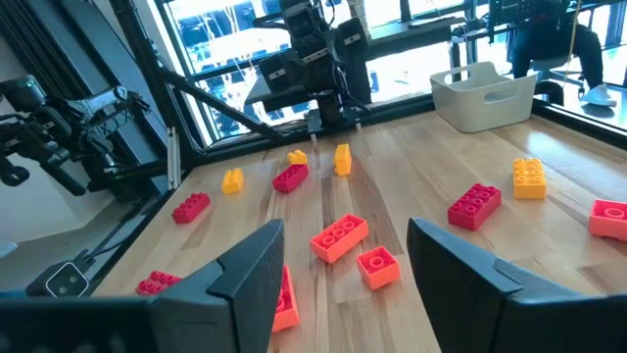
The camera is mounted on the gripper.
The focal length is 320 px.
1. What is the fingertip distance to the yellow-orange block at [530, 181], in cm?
35.4cm
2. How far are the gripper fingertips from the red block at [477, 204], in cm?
29.9cm
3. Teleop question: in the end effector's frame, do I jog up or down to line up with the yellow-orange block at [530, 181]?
down
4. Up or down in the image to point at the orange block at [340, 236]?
down
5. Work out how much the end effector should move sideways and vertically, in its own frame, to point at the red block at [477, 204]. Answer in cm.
right by 16.7cm, down by 9.8cm
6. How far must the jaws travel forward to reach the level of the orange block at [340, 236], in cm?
21.8cm
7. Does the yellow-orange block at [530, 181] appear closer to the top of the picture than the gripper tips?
yes
